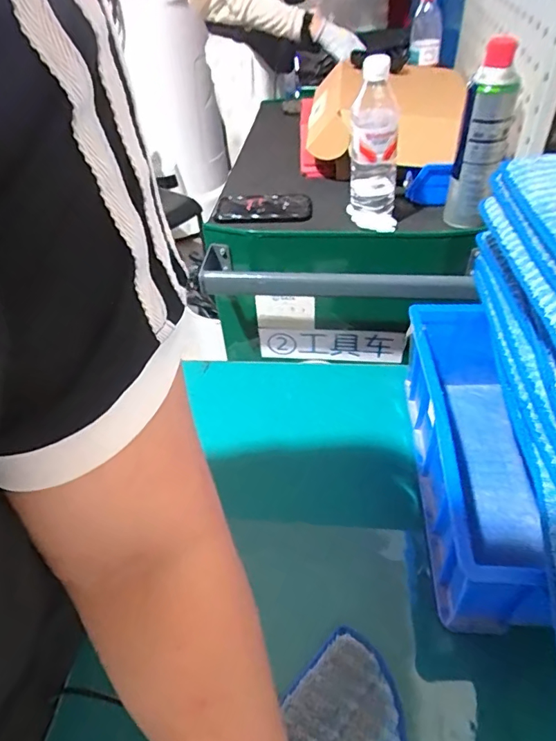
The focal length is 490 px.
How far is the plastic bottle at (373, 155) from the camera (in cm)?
68.5
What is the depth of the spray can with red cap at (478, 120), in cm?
65.6
